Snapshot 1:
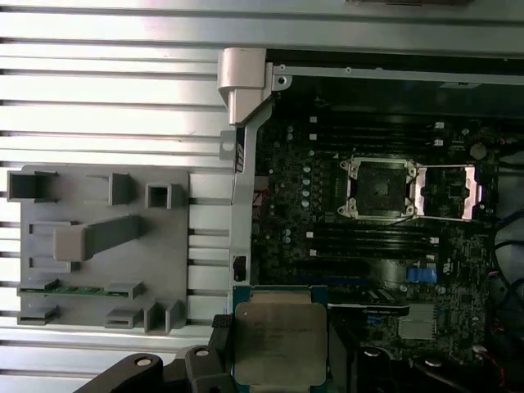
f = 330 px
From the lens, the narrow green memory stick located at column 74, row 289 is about 407 mm away.
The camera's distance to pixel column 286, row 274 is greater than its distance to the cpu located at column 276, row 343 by 253 mm.
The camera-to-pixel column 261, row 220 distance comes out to 392 mm.
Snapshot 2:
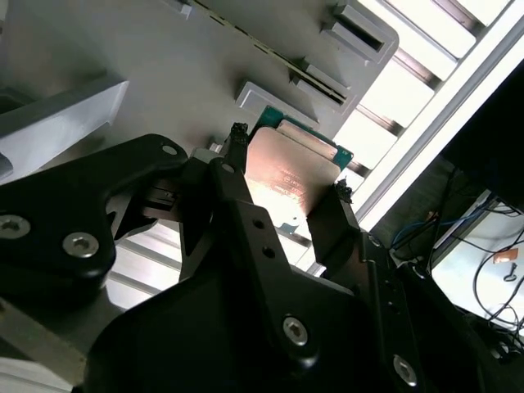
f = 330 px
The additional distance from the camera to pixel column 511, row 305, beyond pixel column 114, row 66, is 1157 mm.
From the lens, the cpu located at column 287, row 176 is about 145 mm away.
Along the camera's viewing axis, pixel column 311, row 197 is 151 mm out.
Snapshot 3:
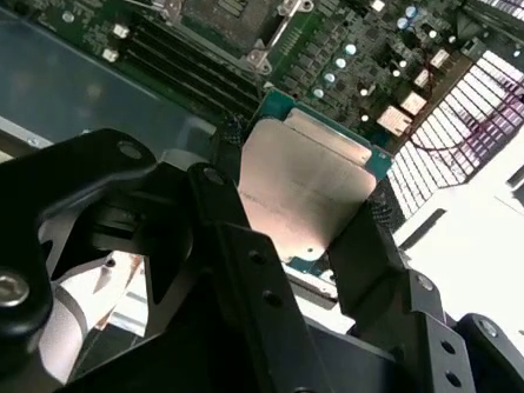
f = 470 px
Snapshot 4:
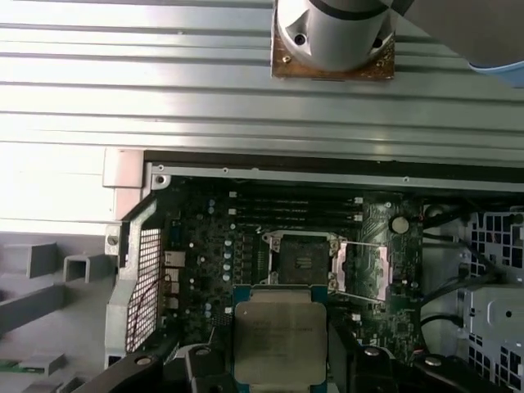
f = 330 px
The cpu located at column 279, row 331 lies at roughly 149 mm from the camera.
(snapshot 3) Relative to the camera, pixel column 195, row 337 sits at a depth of 74 mm.
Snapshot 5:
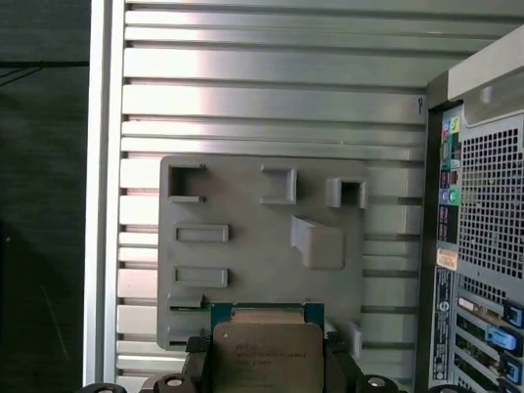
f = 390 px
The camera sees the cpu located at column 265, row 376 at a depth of 149 mm.
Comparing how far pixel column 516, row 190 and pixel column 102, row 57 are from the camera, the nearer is pixel column 516, row 190.
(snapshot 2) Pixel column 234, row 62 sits 210 mm from the camera.
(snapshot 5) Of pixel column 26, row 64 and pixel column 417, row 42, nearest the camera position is pixel column 417, row 42.
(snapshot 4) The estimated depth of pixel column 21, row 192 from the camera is 425 mm.
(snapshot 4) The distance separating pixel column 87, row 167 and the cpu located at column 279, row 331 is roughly 377 mm.
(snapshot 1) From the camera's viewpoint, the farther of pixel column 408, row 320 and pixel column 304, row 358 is pixel column 408, row 320.
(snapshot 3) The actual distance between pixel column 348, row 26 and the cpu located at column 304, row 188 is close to 249 mm.
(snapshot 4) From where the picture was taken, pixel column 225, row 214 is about 394 mm away.
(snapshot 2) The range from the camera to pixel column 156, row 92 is 217 mm.
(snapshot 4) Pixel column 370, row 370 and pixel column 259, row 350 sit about 61 mm from each other.
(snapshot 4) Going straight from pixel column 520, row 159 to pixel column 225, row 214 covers 389 mm.
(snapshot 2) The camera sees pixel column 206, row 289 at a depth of 70 mm.
